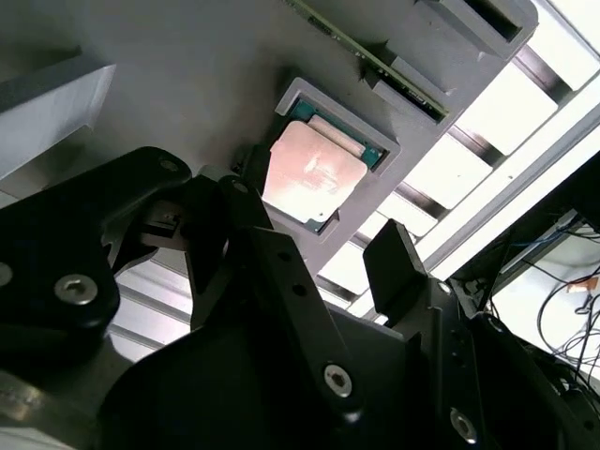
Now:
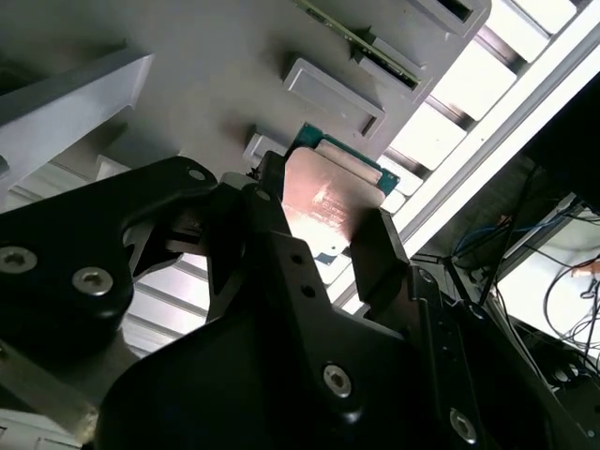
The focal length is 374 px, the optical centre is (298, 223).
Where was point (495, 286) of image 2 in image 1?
[490, 299]
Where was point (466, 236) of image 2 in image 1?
hidden
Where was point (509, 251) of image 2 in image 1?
[507, 266]
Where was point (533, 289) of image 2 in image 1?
[528, 303]
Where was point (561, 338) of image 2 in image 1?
[553, 353]
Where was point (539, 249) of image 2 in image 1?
[536, 264]
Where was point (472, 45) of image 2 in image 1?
[509, 67]
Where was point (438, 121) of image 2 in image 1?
[461, 155]
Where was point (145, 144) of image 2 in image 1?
hidden
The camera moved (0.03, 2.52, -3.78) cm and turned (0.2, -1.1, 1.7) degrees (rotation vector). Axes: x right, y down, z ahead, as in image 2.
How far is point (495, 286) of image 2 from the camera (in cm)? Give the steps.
Match in image 1: (490, 299)
Lens distortion: small
With the camera's turn undone = (490, 299) rotated by (-0.2, 1.1, -1.7) degrees = (502, 295)
Parallax in y = 295 - 286 = 9 px, too small to triangulate
Depth ≈ 124.0 cm
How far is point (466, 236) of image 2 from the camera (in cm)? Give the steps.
Match in image 1: hidden, so can't triangulate
Depth ≈ 129.4 cm
